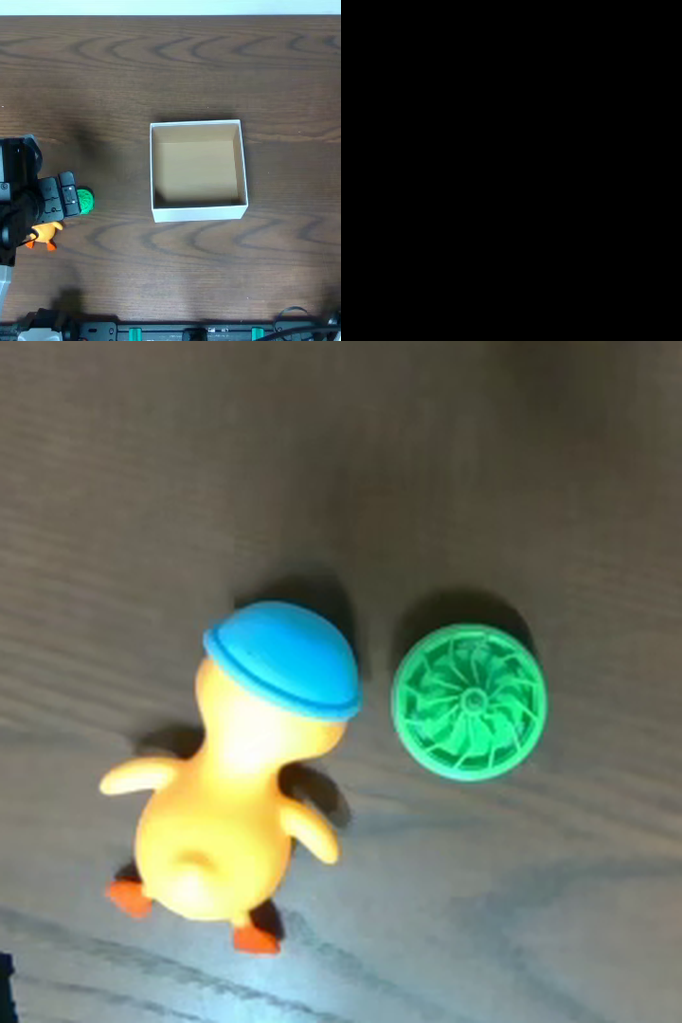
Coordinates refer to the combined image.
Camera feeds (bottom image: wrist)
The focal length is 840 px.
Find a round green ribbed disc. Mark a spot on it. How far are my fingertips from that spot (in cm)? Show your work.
Where the fingertips would meet: pixel (396, 999), depth ~ 9.5 cm
Round green ribbed disc: pixel (469, 702), depth ~ 27.4 cm
Forward = object depth - fingertip depth = 27.4 - 9.5 = 17.9 cm
Right of the fingertips ~ 2.2 cm
Down from the fingertips ~ -3.4 cm
Straight-line distance = sqrt(forward**2 + right**2 + down**2) = sqrt(17.9**2 + 2.2**2 + (-3.4)**2) = 18.4 cm
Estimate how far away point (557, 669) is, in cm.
30.3
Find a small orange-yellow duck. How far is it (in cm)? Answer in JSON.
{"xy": [225, 810], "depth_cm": 26.0}
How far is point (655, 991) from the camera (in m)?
0.304
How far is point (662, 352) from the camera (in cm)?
30.5
